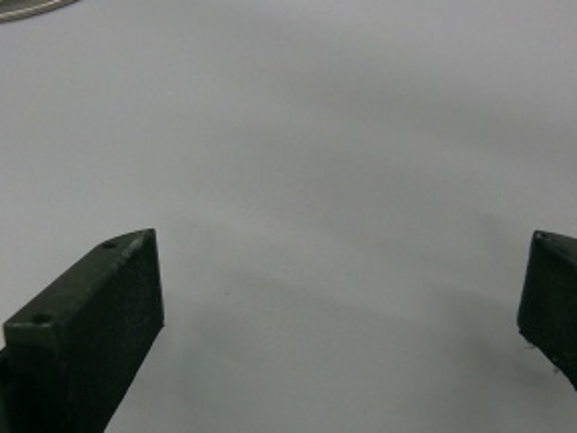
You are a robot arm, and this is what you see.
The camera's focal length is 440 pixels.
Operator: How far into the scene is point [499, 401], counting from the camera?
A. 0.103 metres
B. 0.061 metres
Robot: A.
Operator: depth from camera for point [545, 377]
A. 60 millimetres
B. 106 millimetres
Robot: B.
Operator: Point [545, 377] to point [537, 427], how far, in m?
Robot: 0.012 metres
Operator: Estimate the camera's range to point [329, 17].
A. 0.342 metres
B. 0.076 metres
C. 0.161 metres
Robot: C.
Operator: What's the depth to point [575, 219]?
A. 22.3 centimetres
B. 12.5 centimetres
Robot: B.
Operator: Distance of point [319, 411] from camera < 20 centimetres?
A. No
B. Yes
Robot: B.
